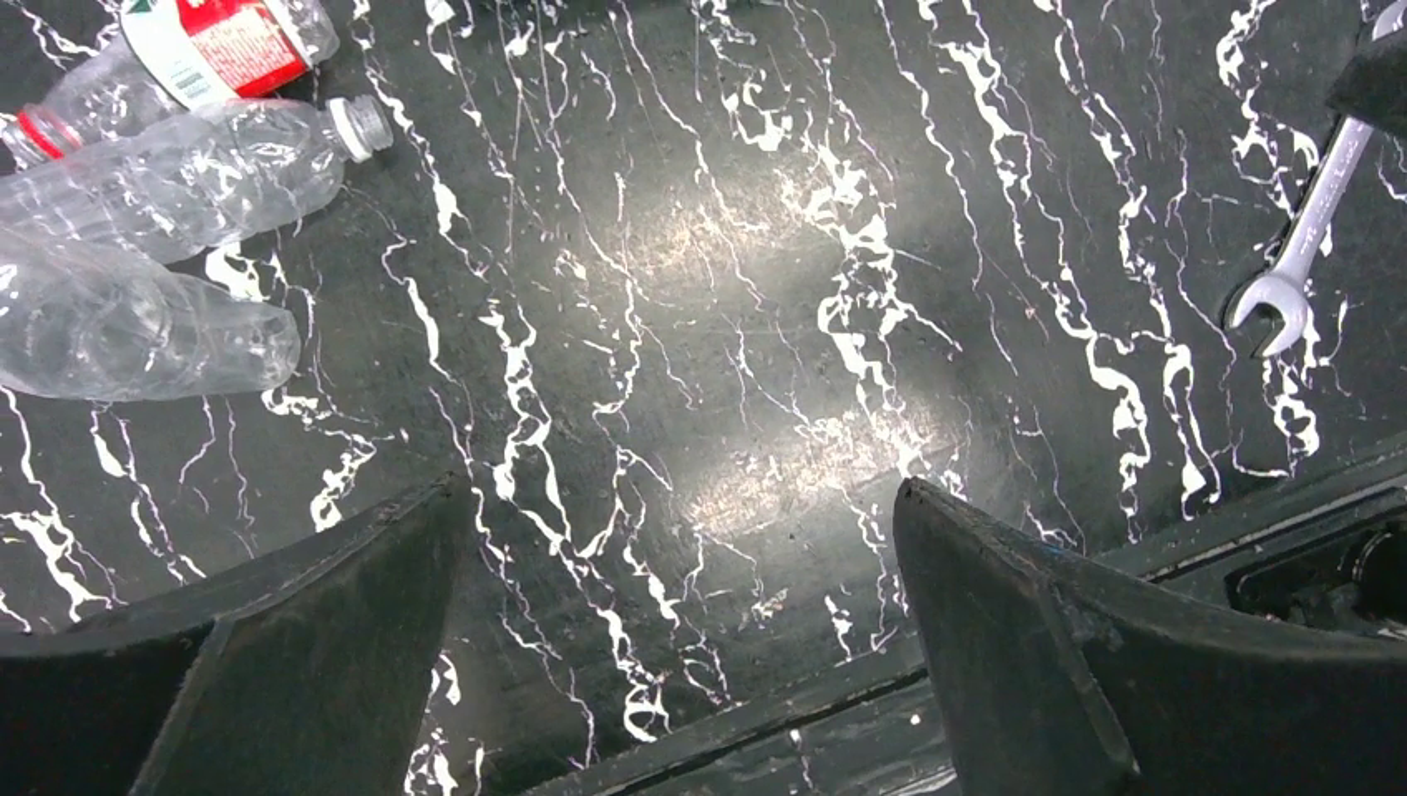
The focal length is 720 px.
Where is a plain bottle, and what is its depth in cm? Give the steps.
Pixel: (168, 191)
Opposite edges: (46, 231), (385, 118)
Apparent size = sqrt((385 - 46)^2 + (231 - 118)^2) = 357 px
Actual size: about 17.1 cm
Depth = focal length * actual size / apparent size = 720 * 17.1 / 357 = 34.5 cm
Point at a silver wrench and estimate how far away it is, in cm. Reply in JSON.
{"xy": [1273, 291], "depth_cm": 43.8}
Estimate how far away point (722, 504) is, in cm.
43.4
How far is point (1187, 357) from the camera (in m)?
0.45
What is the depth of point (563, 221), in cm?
41.4
